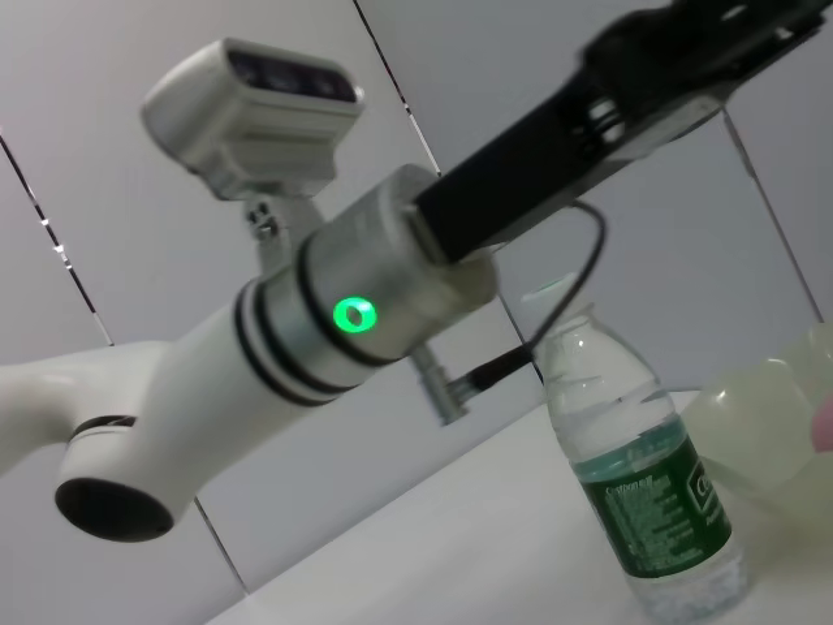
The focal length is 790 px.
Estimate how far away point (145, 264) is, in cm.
78.6
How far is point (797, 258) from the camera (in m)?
0.57
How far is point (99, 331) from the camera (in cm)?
76.3
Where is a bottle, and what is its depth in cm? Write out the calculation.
Pixel: (620, 430)
Edge pixels: (584, 489), (688, 438)
Size in pixels = sqrt((688 - 584)^2 + (489 - 438)^2) = 116 px
Physical size ≈ 5.6 cm
Depth = focal length * physical size / size in pixels = 790 * 5.6 / 116 = 38.1 cm
